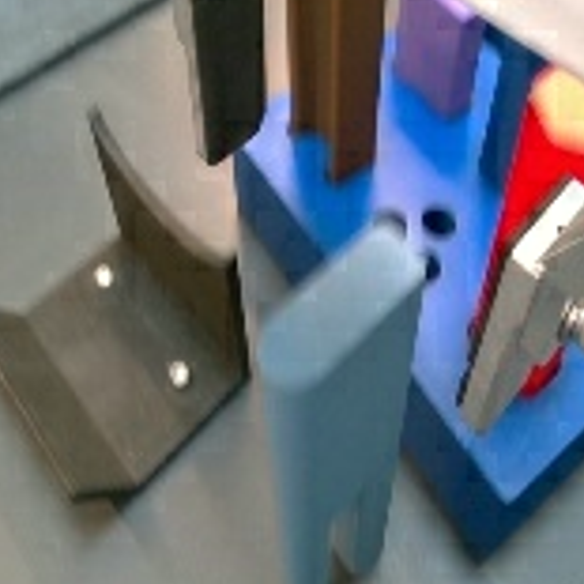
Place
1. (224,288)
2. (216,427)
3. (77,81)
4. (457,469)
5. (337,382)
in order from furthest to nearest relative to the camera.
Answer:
(77,81) > (216,427) > (224,288) > (457,469) > (337,382)

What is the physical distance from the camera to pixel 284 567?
0.225 m

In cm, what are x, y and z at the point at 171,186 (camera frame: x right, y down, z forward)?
(-8.2, -5.3, 41.3)

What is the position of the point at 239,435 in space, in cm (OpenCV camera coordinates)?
(-2.8, 5.8, 31.3)

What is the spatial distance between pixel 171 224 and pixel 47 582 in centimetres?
14.6

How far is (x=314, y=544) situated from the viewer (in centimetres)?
20.6

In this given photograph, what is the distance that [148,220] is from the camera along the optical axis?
329 mm

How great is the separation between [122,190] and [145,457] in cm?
11.6

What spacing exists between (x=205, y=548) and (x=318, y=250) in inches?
5.00

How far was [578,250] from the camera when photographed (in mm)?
94

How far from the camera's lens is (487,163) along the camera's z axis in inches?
12.88

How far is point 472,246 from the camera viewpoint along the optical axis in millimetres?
307

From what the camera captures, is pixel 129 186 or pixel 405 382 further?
pixel 129 186

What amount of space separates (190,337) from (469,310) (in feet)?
0.504

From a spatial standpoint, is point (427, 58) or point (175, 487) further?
point (427, 58)

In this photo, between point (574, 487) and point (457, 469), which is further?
point (574, 487)

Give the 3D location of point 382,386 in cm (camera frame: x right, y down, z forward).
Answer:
(2.8, 2.2, 18.0)

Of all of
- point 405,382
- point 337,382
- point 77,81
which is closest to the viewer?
point 337,382

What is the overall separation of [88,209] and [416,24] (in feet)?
0.749

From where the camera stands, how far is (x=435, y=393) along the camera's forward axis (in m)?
0.263

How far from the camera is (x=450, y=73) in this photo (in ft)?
1.122

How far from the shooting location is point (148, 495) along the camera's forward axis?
29.7 cm

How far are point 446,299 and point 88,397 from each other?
0.193 meters
